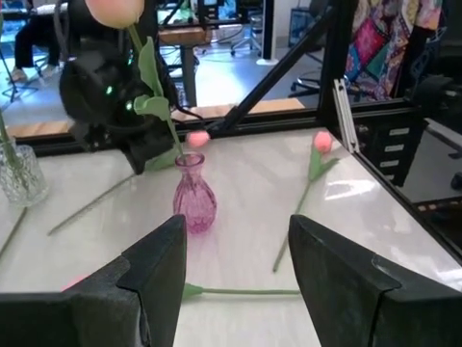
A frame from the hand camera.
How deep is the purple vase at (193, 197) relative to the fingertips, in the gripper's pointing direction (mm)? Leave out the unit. 265
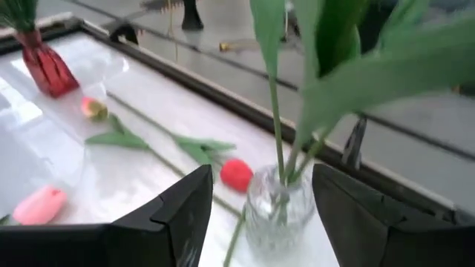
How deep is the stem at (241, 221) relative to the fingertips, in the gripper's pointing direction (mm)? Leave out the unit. 127
